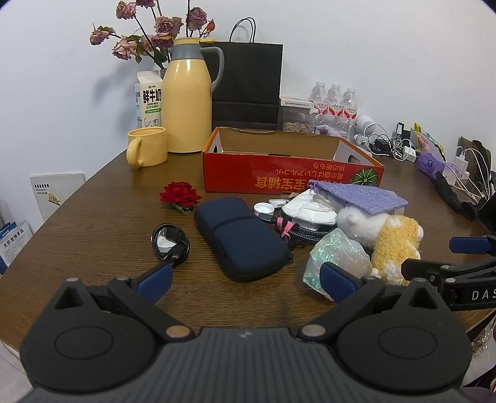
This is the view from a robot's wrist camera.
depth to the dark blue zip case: 248mm
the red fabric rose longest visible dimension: 61mm
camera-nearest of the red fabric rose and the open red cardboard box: The red fabric rose
